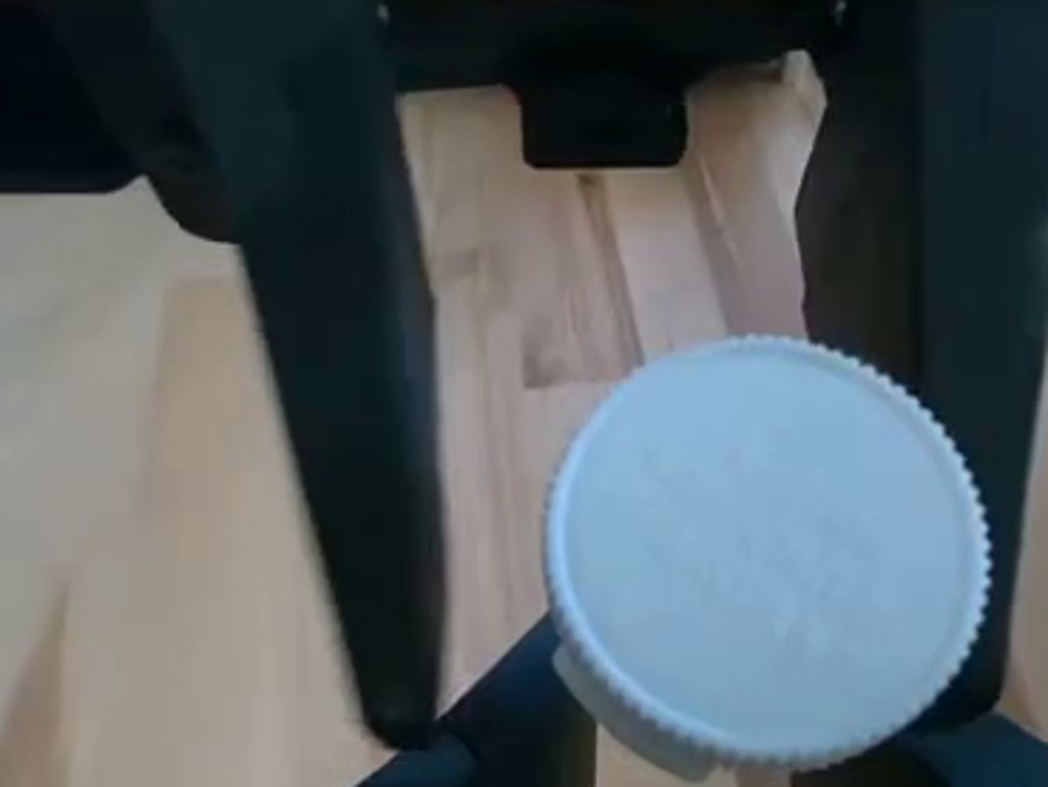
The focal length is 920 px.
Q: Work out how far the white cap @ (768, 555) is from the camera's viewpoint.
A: 6.0 centimeters.
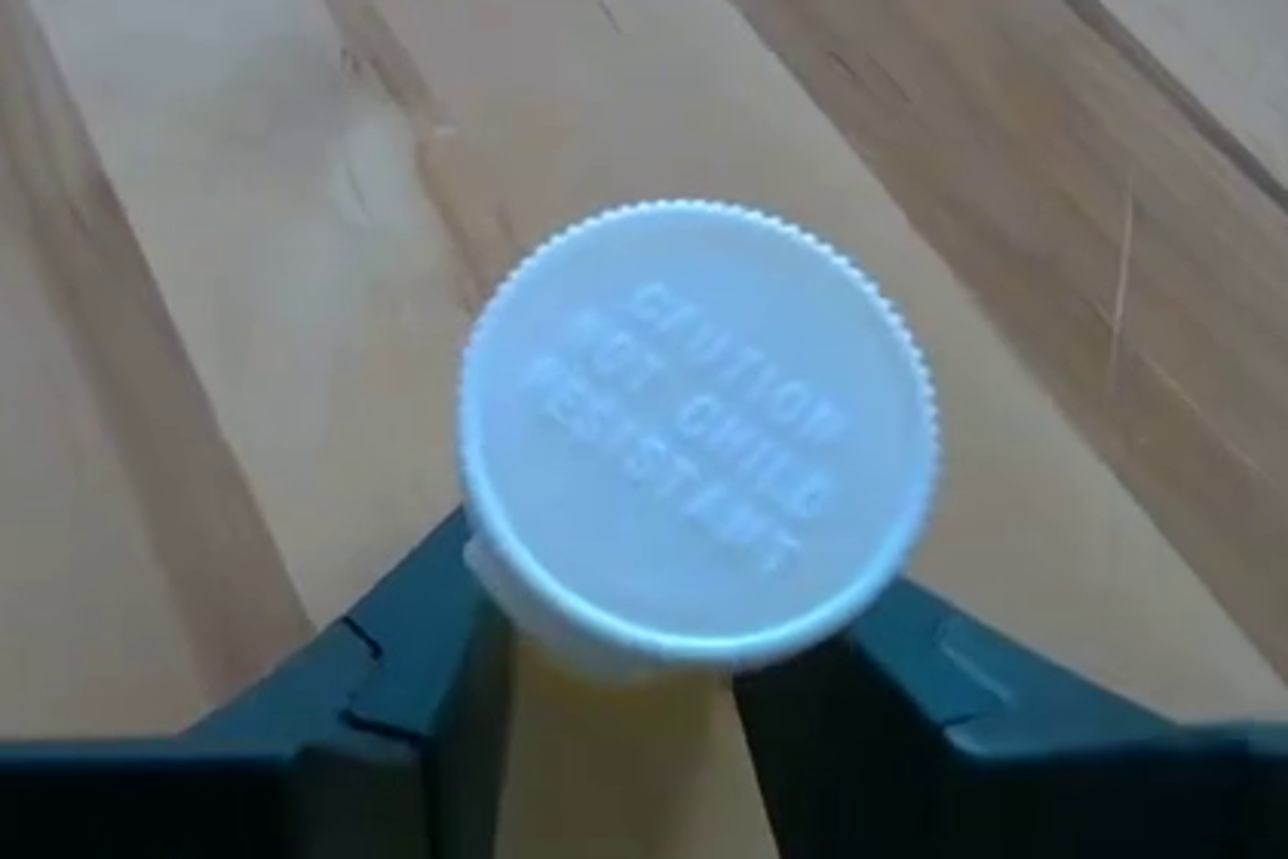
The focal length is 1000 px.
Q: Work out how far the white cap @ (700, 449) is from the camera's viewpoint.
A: 5.9 centimeters.
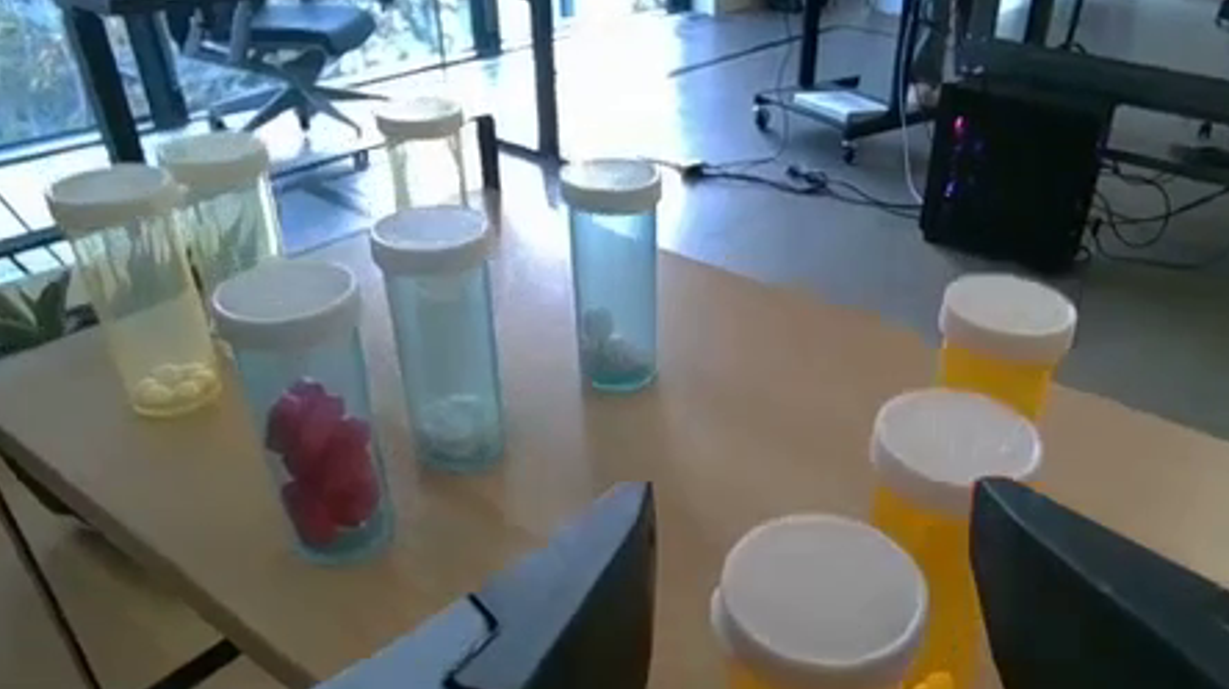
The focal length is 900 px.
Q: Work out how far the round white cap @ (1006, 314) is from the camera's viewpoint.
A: 17.8 centimeters.
